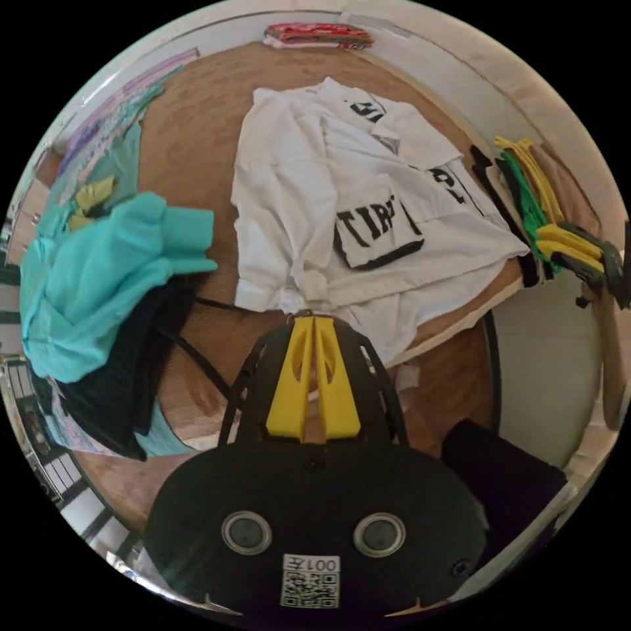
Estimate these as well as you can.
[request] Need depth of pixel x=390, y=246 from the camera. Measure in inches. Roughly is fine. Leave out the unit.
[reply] 9
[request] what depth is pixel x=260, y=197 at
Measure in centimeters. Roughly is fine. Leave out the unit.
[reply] 21
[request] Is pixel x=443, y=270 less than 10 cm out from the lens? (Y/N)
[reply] N.
